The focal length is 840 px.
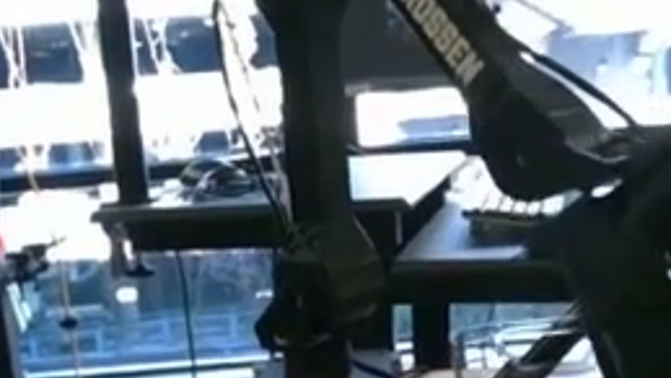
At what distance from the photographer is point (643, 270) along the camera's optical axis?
0.471 m

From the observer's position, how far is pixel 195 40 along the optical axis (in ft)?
10.396

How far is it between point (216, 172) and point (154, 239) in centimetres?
25.1

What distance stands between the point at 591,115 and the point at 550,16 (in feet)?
9.972

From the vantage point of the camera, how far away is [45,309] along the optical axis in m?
3.021

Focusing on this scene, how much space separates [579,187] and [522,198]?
3.9cm

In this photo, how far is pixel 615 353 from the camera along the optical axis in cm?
46.6

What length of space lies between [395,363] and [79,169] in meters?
2.786

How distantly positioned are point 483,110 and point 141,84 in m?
0.843

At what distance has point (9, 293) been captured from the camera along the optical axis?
2390 mm

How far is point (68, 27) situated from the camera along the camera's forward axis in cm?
332.9

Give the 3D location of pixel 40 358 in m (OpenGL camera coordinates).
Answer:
(-1.079, -0.622, -3.025)

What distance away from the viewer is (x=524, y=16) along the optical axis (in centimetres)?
342.4

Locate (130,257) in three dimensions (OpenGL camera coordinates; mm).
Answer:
(-308, -106, -1267)

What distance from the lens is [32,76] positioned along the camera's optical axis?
131.88 inches

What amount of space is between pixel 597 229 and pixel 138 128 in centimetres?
89.5

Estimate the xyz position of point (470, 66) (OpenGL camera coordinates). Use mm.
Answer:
(87, 77, -551)

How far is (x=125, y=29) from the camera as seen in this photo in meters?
1.242
